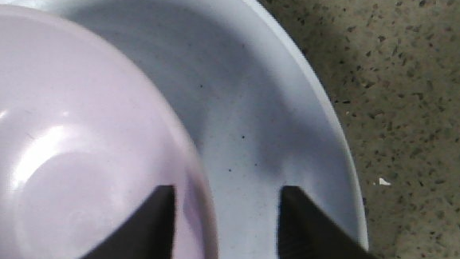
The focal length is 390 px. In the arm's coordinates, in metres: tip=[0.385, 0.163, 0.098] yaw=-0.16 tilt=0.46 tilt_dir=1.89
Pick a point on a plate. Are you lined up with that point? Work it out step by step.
Plate: at (250, 102)
Going straight down, the gripper lands at: (229, 214)
Offset right in the image ≈ 0.002 m
Offset up in the image ≈ 0.035 m
Image right, in the arm's axes = (cos(yaw), sin(yaw)) = (cos(-0.16), sin(-0.16)) = (0.987, -0.159)
Image up, in the arm's axes = (-sin(yaw), cos(yaw)) = (0.159, 0.987)
Move = offset right × image right + offset up × image up = 0.002 × (0.987, -0.159) + 0.035 × (0.159, 0.987) = (0.008, 0.034) m
New position = tip + move = (0.385, 0.163) + (0.008, 0.034) = (0.393, 0.197) m
Length of the move = √(0.008² + 0.034²) = 0.035 m
Lined up (within 0.02 m)? 0.035 ≥ 0.02, so no
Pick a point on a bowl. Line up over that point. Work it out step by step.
Bowl: at (77, 136)
Going straight down, the gripper lands at: (229, 214)
Offset right in the image ≈ -0.064 m
Offset up in the image ≈ 0.022 m
Image right, in the arm's axes = (cos(yaw), sin(yaw)) = (cos(-0.16), sin(-0.16)) = (0.987, -0.159)
Image up, in the arm's axes = (-sin(yaw), cos(yaw)) = (0.159, 0.987)
Move = offset right × image right + offset up × image up = -0.064 × (0.987, -0.159) + 0.022 × (0.159, 0.987) = (-0.060, 0.032) m
New position = tip + move = (0.385, 0.163) + (-0.060, 0.032) = (0.325, 0.195) m
Length of the move = √((-0.060)² + 0.032²) = 0.068 m
Lined up already (within 0.02 m)? 0.068 ≥ 0.02, so no
